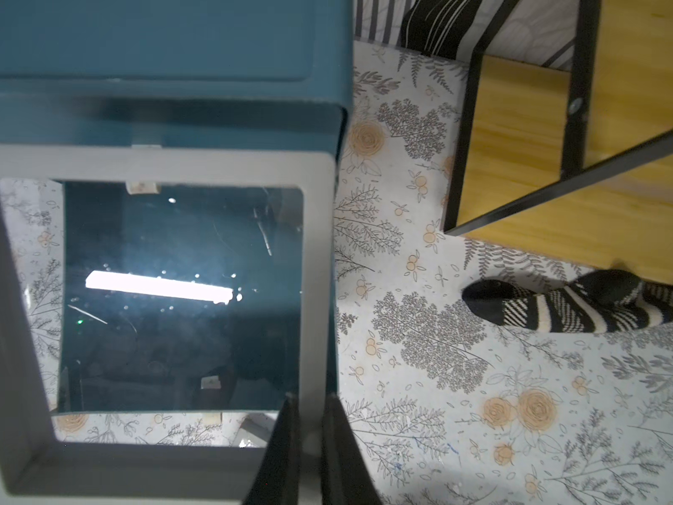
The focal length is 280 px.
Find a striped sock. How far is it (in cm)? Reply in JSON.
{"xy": [589, 302], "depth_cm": 29.0}
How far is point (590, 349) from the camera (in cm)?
29.9
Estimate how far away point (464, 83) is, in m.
0.33
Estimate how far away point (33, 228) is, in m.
0.33
